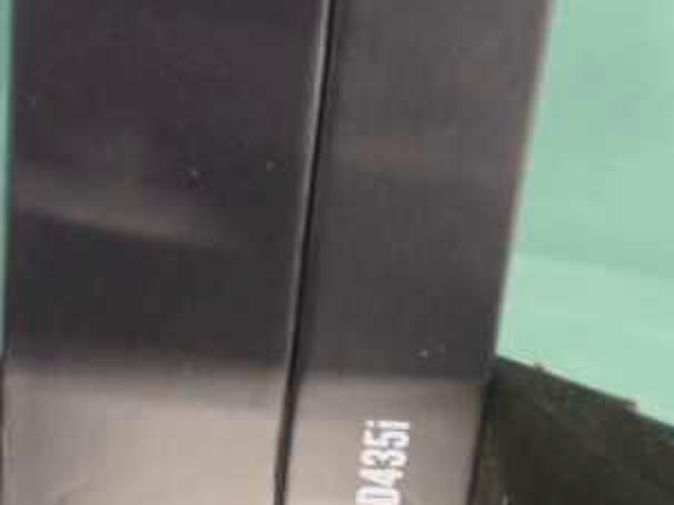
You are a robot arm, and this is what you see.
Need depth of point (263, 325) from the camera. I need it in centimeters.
That's 14.5 cm.
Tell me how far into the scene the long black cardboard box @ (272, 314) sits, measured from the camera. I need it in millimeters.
144 mm or so.
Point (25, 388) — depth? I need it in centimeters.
About 14.6 cm.
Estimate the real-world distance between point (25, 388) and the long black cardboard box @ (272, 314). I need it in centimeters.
approx 2.7 cm
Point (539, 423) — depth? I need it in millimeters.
Depth: 132 mm.
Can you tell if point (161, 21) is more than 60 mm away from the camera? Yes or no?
yes
